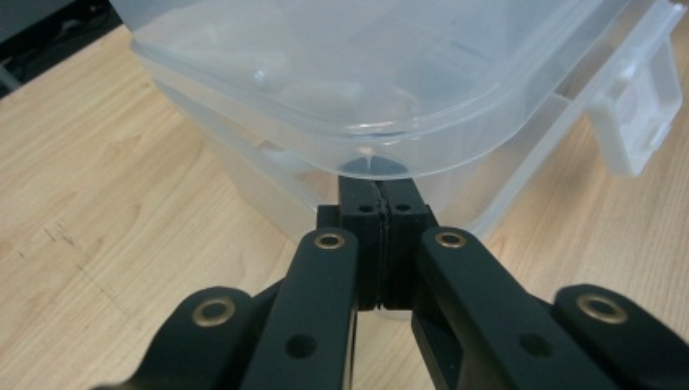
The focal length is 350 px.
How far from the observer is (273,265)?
0.729ft

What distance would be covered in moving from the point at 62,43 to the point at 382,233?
7.077ft

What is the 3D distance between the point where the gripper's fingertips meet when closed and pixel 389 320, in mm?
117

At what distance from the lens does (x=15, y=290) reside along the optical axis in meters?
0.23

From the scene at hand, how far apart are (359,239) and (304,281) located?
1.02 inches

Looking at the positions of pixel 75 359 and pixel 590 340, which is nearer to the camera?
pixel 590 340

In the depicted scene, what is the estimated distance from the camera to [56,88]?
0.36 metres

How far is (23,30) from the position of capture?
1337mm

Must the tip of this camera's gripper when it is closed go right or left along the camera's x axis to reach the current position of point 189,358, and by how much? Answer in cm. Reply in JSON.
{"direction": "left", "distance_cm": 2.7}

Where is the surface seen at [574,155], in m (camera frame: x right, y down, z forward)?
(0.160, -0.028, 0.244)

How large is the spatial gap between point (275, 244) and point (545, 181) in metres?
0.18

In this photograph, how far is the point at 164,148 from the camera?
290 millimetres

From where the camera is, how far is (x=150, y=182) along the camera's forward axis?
0.892ft

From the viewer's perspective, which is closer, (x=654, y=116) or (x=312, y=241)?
(x=312, y=241)

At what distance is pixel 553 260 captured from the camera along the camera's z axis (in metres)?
0.20

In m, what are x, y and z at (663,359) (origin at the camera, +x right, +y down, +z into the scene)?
(0.044, 0.023, 0.048)

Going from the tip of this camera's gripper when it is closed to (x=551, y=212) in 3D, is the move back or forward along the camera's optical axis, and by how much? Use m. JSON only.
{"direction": "forward", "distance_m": 0.114}

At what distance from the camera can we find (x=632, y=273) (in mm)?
196

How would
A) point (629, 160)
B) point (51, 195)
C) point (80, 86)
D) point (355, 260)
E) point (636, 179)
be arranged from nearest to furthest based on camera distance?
point (355, 260), point (629, 160), point (636, 179), point (51, 195), point (80, 86)

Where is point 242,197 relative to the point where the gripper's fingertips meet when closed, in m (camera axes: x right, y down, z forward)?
(-0.078, 0.006, 0.146)

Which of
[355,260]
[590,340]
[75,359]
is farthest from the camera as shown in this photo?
[75,359]

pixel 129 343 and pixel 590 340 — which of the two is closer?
pixel 590 340

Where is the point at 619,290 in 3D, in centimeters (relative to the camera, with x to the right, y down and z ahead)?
(15.1, 5.2, 19.2)

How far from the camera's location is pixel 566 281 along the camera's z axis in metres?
0.20

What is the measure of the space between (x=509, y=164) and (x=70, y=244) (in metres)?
0.32

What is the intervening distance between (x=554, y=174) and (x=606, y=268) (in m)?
0.07

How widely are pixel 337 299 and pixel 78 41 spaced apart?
6.967 ft
